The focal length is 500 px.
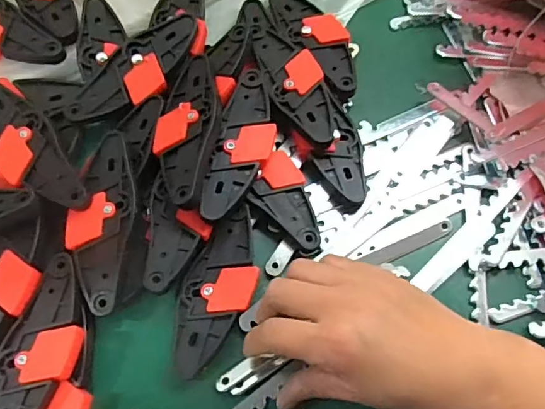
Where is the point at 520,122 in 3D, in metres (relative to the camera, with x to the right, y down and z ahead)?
(0.197, -0.065, 0.399)

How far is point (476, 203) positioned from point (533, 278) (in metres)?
0.068

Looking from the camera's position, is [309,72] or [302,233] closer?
[302,233]

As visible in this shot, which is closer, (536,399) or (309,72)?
(536,399)

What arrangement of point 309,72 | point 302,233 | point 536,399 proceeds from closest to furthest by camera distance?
1. point 536,399
2. point 302,233
3. point 309,72

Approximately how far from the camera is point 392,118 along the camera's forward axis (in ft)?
1.358

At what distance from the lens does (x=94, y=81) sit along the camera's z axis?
380 mm

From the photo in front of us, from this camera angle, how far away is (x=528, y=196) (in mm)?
382

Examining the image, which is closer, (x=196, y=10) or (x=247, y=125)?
(x=247, y=125)

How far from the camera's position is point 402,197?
0.384 meters

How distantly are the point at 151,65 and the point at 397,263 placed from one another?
0.241 m

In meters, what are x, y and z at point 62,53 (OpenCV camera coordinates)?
(-0.168, -0.121, 0.396)

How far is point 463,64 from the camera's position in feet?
1.417

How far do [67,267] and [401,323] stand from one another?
0.715 feet

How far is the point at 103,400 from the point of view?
32.0 cm

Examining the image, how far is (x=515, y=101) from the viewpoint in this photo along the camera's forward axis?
0.414 m

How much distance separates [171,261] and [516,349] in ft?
0.705

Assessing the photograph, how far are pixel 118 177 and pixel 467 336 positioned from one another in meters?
0.245

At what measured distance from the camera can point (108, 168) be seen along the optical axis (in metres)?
0.349

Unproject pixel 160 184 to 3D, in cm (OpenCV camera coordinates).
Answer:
(-7.9, -1.4, 35.1)

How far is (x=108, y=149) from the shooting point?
0.351 meters

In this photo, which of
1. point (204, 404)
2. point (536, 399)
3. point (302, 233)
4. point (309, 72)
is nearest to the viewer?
point (536, 399)

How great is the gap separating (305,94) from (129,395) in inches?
9.84
